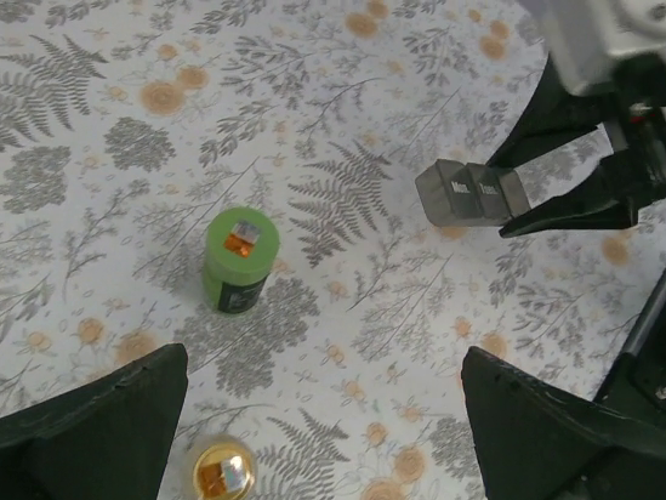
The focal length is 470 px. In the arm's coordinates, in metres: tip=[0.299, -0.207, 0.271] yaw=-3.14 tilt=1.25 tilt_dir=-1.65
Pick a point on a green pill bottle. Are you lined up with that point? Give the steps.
Green pill bottle: pixel (243, 239)
Spot straight below the gripper: (241, 432)
Gap right in the image: about -0.019 m
Gap up in the image: about 0.115 m
Image right, in the arm's axes = (cos(yaw), sin(yaw)) = (cos(-3.14), sin(-3.14)) = (-1.000, -0.002)
Image up, in the arm's axes = (-sin(yaw), cos(yaw)) = (0.002, -1.000)
Move = gap right * image right + gap up * image up = -0.019 * (-1.000, -0.002) + 0.115 * (0.002, -1.000) = (0.019, -0.115) m
New position = tip + move = (0.299, -0.207) + (0.019, -0.115) = (0.318, -0.322) m
Length of the move = sqrt(0.019^2 + (-0.115)^2) = 0.117 m
Lined up (within 0.02 m)? 0.117 >= 0.02, so no
